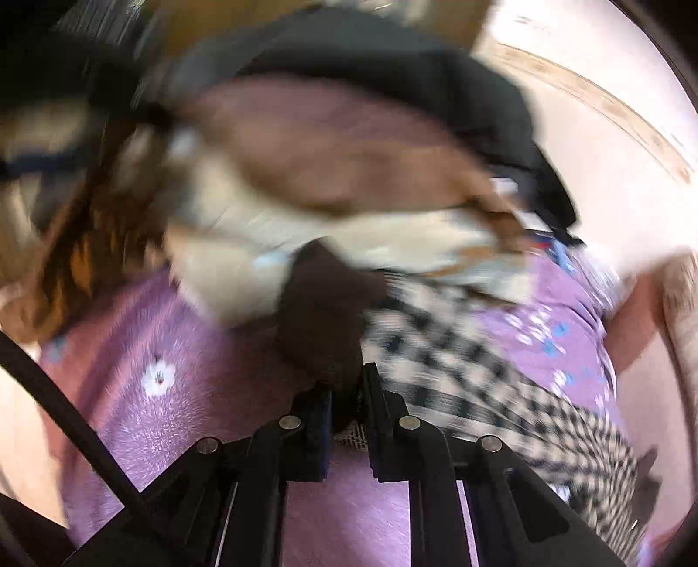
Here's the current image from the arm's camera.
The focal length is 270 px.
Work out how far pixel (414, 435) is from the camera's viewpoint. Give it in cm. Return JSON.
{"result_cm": 6.5}
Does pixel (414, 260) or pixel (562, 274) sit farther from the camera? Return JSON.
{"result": "pixel (562, 274)"}
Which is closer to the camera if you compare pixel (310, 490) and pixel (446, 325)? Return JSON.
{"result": "pixel (310, 490)"}
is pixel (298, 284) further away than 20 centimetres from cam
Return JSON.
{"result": false}
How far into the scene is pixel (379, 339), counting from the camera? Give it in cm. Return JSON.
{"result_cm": 12.4}
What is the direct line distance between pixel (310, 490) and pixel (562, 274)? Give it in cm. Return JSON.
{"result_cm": 39.8}
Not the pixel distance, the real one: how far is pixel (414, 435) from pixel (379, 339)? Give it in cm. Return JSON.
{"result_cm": 6.2}
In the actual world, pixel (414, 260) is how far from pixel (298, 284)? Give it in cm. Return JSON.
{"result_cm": 5.8}
